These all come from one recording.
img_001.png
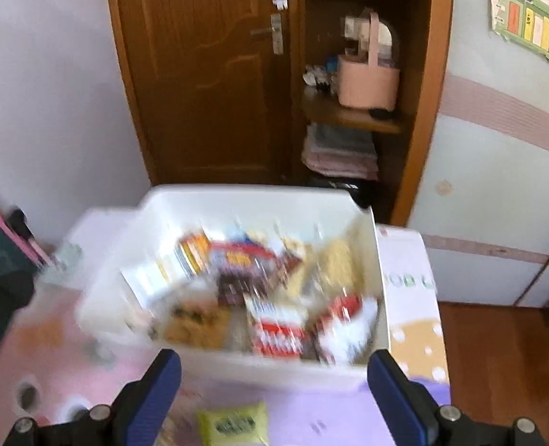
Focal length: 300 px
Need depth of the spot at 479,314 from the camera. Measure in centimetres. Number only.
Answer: 103.5
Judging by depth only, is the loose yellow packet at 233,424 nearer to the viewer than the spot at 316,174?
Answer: Yes
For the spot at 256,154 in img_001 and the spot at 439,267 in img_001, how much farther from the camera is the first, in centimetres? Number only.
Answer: 54.9
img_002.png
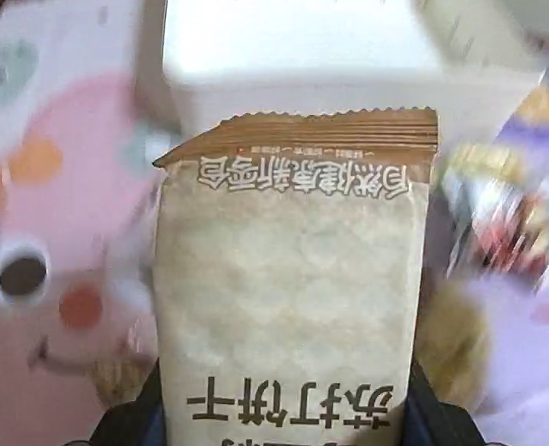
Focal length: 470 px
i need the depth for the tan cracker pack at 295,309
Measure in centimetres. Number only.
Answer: 9.8
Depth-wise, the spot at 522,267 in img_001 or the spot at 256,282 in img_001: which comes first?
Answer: spot at 256,282 in img_001
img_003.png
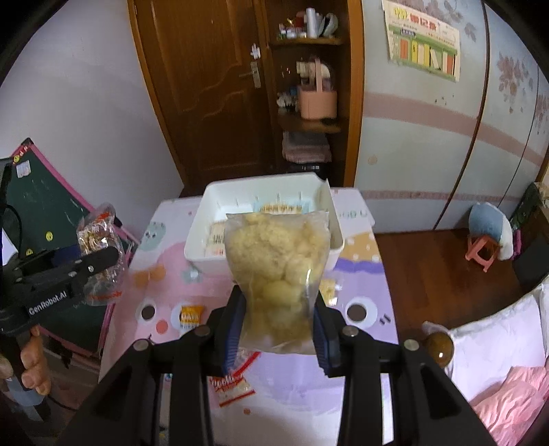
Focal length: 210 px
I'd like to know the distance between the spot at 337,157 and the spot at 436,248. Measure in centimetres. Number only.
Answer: 97.3
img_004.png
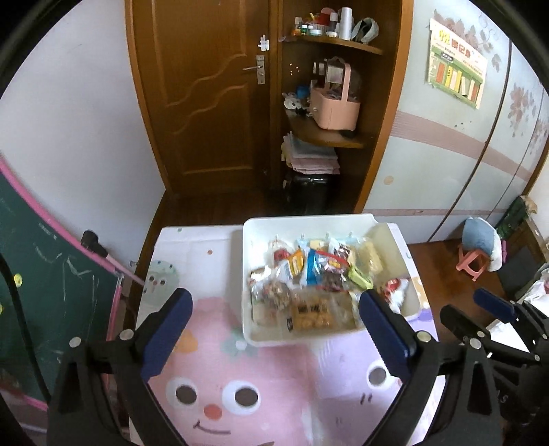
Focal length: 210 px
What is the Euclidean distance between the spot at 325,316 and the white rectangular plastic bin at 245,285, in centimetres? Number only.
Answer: 14.7
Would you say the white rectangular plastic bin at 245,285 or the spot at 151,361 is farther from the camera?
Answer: white rectangular plastic bin at 245,285
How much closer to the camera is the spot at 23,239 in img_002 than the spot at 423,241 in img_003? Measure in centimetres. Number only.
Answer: 84.9
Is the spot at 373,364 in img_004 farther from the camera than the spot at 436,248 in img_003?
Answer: No
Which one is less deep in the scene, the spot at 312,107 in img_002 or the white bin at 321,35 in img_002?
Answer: spot at 312,107 in img_002
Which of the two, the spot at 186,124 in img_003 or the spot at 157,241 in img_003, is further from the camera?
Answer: spot at 186,124 in img_003
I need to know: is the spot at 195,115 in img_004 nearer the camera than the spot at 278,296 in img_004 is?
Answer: No
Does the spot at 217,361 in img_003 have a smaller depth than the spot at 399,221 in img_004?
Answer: Yes
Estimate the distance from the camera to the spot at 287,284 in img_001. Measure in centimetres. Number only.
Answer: 34.1
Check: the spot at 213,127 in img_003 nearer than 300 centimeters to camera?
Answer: Yes
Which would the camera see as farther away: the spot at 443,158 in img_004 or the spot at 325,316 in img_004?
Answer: spot at 443,158 in img_004
